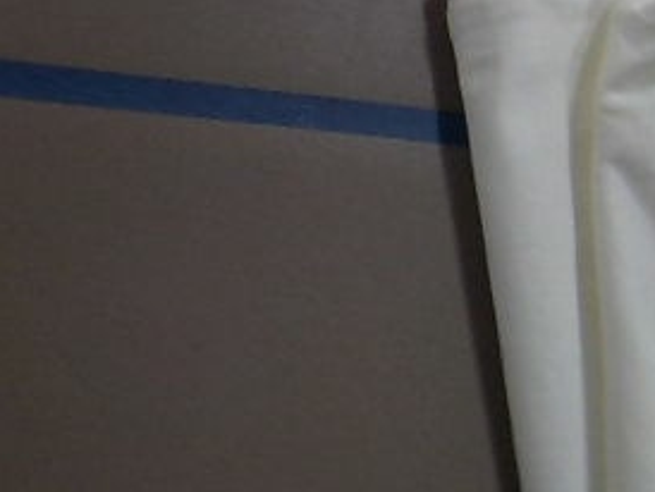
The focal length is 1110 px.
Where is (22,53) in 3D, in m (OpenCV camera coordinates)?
(-0.078, -0.049, 0.281)

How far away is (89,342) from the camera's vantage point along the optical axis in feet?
0.89

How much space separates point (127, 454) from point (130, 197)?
66mm

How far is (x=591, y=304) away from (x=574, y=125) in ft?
0.17

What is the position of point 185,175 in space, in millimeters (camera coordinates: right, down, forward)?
(-37, -18, 288)

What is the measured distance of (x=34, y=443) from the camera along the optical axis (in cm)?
26.1

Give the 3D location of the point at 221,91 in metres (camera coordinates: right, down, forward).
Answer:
(-0.028, -0.041, 0.296)

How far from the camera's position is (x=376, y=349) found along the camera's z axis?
29.6 cm

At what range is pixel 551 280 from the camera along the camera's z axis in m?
0.31

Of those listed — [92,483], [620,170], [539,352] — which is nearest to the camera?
[92,483]

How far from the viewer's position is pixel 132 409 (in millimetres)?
271

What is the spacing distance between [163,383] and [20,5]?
104 mm

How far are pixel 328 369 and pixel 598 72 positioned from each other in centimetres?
11.9

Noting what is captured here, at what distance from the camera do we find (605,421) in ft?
1.01

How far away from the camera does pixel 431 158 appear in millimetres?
313

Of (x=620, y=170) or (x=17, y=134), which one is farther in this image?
(x=620, y=170)

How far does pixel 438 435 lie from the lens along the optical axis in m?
0.30

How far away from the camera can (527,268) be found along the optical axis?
0.31 metres

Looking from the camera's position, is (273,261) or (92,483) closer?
(92,483)

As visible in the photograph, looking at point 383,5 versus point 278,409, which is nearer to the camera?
point 278,409

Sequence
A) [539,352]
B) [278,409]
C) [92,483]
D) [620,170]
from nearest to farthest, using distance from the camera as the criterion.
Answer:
[92,483] < [278,409] < [539,352] < [620,170]

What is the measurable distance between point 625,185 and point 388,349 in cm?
8.5

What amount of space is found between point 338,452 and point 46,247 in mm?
91
